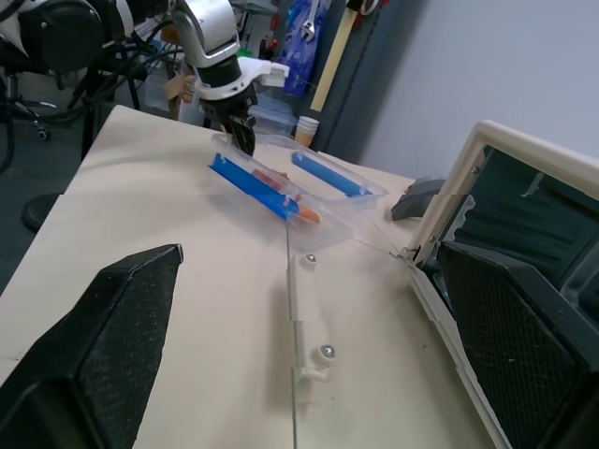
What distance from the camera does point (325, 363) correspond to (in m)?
0.23

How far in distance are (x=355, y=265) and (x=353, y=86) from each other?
0.85m

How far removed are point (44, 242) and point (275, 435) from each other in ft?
0.78

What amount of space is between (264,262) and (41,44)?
274 mm

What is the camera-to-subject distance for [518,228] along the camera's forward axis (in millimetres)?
382

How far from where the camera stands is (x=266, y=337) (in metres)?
0.28

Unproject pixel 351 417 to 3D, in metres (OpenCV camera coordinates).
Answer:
(0.037, 0.125, 0.237)

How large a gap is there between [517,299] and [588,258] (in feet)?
1.44

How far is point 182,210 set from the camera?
421 millimetres

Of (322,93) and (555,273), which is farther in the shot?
(322,93)

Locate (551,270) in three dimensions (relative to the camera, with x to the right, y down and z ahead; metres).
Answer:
(0.288, 0.052, 0.409)

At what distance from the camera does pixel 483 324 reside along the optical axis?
0.260ft

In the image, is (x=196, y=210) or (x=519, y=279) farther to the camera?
(x=196, y=210)

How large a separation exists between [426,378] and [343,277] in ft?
0.44

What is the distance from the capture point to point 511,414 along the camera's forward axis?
2.75 inches

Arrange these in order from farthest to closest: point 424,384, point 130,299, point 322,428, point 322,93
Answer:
point 322,93 → point 424,384 → point 322,428 → point 130,299

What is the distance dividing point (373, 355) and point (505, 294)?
9.59 inches

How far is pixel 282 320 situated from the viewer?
0.997 ft

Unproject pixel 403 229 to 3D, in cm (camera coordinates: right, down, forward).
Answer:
(17.0, 0.9, 57.4)

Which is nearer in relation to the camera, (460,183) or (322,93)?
(460,183)

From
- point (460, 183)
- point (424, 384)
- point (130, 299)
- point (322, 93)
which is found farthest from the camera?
point (322, 93)

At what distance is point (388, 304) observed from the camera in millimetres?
371

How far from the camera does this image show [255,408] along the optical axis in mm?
223
